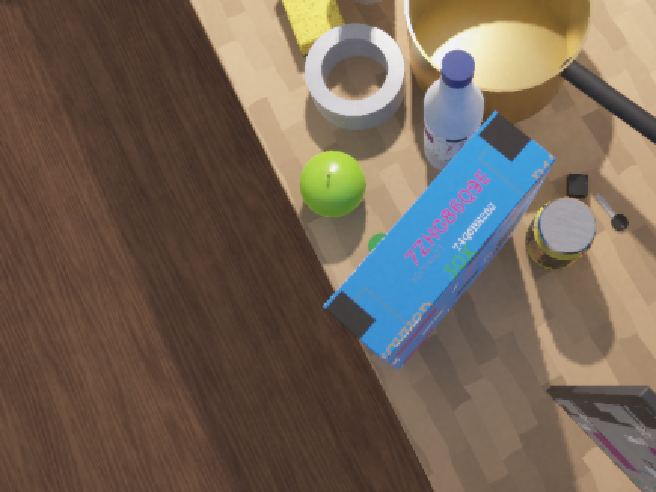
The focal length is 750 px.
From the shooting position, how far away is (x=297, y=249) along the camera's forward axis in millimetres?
1565

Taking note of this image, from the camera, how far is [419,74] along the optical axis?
0.83 meters

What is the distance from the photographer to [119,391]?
5.113 feet

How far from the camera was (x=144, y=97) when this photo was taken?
1669mm

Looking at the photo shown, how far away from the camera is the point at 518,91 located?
743 mm

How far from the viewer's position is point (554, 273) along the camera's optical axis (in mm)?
815

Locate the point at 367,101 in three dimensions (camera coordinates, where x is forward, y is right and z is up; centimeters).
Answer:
(82.9, 4.3, 16.1)

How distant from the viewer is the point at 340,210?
811 millimetres

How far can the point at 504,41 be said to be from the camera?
868 millimetres

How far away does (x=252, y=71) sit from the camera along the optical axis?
2.966 feet

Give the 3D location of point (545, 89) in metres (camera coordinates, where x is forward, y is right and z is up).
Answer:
(0.768, 0.231, 0.167)
